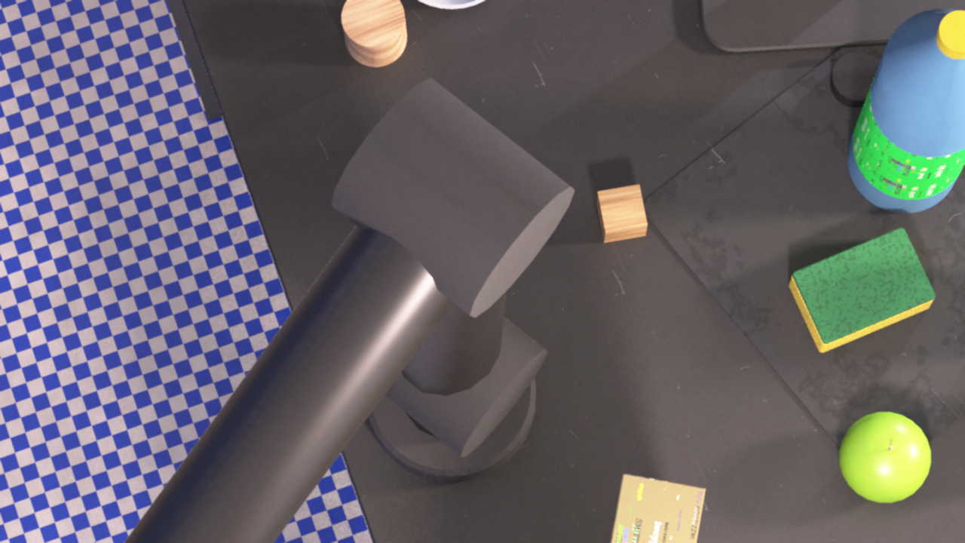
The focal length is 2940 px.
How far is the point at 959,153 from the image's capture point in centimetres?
216.0

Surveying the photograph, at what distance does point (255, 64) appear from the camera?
7.678ft

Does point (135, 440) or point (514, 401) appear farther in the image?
point (135, 440)

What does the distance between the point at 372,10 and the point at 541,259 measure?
0.23 metres

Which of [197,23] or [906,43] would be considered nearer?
[906,43]

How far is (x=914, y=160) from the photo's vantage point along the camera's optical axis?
2163mm

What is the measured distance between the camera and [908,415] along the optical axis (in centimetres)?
226.2

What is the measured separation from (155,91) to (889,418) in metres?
1.17

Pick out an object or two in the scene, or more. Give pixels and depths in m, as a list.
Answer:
- cap [853, 78]: 2.308 m
- block [621, 213]: 2.272 m

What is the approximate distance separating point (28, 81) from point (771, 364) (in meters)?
1.14

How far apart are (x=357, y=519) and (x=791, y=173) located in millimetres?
858

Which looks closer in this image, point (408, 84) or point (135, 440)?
point (408, 84)

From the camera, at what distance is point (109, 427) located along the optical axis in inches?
119.57

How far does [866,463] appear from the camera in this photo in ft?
7.20

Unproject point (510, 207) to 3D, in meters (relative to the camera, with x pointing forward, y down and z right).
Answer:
(1.713, -0.037, 0.016)

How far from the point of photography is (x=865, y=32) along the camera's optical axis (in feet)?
7.64

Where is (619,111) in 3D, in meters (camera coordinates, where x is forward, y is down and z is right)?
(2.327, -0.126, 0.108)

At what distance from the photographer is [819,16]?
91.79 inches
